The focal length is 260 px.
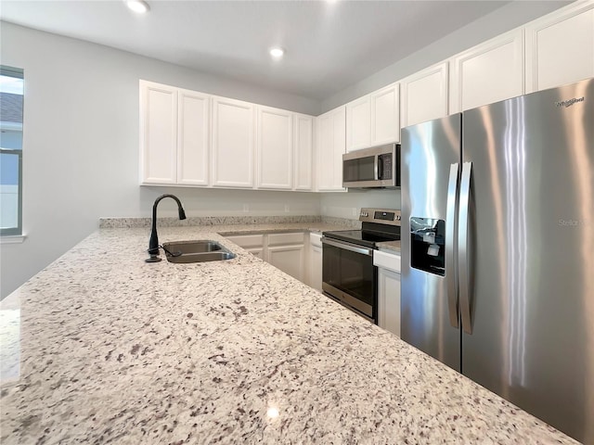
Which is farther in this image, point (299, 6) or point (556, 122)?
point (299, 6)

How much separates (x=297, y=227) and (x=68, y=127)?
2587 millimetres

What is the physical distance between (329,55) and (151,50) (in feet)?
6.01

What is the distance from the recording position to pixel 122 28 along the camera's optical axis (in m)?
2.36

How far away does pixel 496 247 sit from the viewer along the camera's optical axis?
1.30m

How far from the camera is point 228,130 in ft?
9.95

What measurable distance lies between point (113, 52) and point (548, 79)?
365 cm

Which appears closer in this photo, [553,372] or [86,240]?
[553,372]

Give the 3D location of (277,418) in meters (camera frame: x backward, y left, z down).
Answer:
(-0.37, 0.03, 0.28)

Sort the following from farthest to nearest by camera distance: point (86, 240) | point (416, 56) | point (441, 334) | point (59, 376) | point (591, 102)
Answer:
point (416, 56), point (86, 240), point (441, 334), point (591, 102), point (59, 376)

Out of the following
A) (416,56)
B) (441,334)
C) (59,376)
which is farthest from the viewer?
(416,56)

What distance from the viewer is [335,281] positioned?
2.66 m

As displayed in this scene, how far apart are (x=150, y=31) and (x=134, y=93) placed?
692 mm

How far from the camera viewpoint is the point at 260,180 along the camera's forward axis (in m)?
3.26

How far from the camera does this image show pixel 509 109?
1253mm

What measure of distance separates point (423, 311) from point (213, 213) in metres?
2.58

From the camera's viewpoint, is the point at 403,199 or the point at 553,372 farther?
the point at 403,199

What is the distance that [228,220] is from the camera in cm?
339

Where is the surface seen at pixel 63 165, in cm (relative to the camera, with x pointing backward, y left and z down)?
(-258, 228, -56)

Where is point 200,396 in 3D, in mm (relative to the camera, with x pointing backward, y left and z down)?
(-420, 153, 276)

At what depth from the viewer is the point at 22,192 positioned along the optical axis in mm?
2447

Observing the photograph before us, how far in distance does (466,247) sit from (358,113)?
1961mm

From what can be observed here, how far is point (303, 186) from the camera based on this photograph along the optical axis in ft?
11.7
